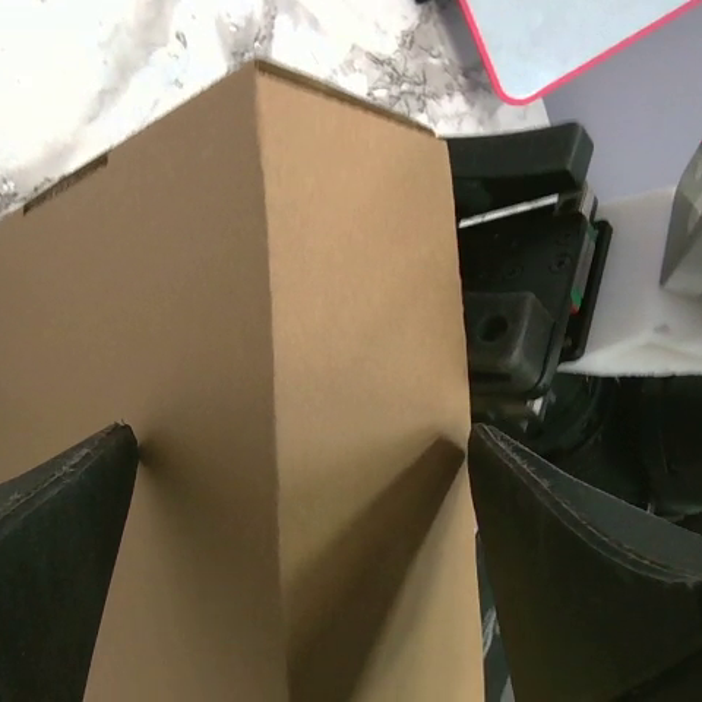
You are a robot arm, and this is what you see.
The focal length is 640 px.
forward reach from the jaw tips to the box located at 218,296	0.011 meters.
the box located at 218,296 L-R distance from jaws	0.015 meters left.
